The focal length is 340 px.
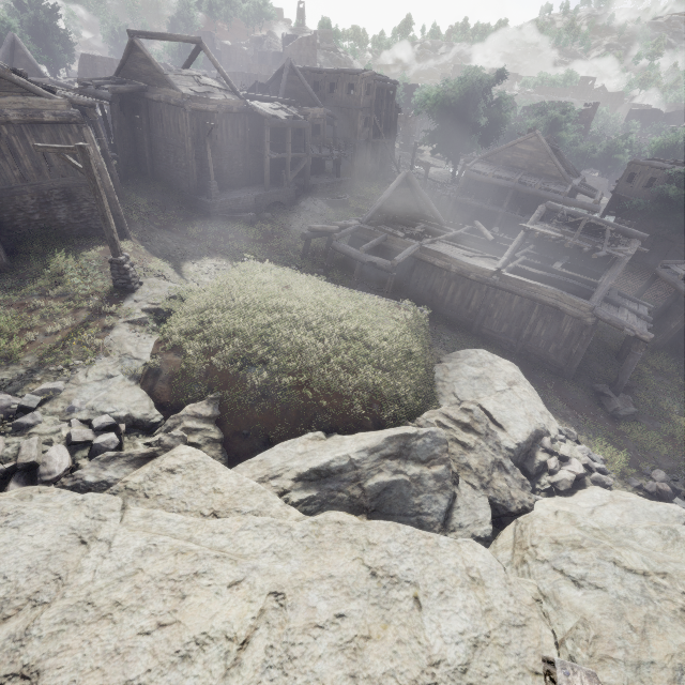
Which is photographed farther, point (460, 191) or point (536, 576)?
point (460, 191)

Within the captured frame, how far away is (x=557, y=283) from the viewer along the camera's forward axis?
18.1 m

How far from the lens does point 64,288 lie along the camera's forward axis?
12359 millimetres

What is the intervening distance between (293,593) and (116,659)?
2360mm

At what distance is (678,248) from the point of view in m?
31.8

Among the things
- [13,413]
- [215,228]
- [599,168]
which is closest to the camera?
[13,413]

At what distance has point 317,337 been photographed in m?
11.1

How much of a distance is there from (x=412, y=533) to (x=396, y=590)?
38.5 inches

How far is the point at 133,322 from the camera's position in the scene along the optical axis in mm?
11664

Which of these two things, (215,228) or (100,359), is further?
(215,228)

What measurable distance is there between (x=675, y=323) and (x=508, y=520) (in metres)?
17.9

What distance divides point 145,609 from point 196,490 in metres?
2.51

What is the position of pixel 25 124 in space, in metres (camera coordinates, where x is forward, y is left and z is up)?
(13.53, 12.54, 8.61)

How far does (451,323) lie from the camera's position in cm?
1977

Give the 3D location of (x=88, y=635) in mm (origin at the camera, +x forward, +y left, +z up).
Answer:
(4680, 3473, -4000)

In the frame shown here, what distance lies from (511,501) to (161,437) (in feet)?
30.8

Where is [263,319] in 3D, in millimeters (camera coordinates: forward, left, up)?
(11305, 2597, 760)

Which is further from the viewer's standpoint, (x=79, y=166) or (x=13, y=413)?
(x=79, y=166)

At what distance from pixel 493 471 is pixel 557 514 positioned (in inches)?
106

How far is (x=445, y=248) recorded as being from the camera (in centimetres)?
2031

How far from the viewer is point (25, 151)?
13.8m

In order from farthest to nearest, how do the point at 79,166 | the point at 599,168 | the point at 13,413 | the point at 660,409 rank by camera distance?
the point at 599,168, the point at 660,409, the point at 79,166, the point at 13,413

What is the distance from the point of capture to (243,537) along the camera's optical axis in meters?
6.02
